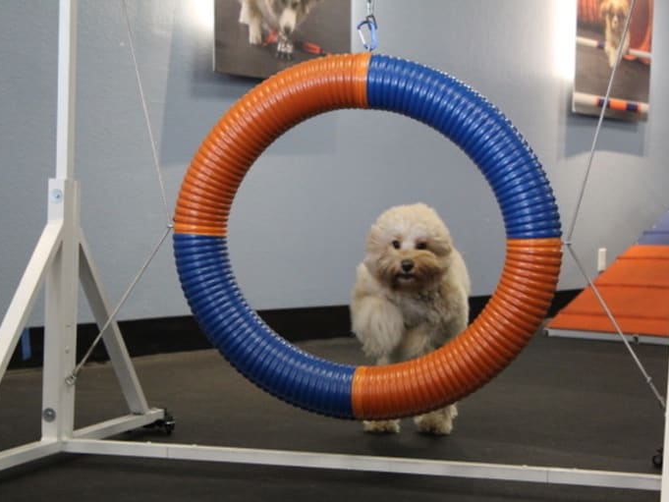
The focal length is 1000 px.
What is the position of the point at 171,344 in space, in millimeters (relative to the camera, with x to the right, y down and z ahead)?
(-728, 417, 4468)

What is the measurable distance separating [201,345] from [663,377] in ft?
6.63

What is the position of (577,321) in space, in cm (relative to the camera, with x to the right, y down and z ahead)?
(135, 39, 557)

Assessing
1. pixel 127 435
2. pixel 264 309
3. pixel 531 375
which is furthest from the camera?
pixel 264 309

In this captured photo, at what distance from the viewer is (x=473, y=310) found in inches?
228

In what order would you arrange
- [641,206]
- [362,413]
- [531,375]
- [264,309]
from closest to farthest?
1. [362,413]
2. [531,375]
3. [264,309]
4. [641,206]

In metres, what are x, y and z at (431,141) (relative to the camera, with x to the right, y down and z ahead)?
(0.54, -0.61, 5.57)

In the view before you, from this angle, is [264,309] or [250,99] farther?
[264,309]

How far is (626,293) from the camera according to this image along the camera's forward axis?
18.5 ft

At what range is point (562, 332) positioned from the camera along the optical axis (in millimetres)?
5576

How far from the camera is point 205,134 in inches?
177

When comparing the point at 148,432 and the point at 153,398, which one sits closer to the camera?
the point at 148,432

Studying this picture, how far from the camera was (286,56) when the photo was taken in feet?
15.4

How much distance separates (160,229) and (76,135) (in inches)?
22.5

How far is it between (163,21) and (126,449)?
2.39m

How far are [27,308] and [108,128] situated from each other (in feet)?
6.16

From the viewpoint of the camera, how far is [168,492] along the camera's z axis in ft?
7.27

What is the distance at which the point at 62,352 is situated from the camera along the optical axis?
2.58m

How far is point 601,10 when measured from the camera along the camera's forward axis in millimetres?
6621

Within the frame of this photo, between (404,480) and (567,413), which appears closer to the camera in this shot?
(404,480)

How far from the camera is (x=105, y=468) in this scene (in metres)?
2.42

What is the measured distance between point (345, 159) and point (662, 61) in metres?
3.38

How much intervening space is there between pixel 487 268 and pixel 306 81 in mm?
3807
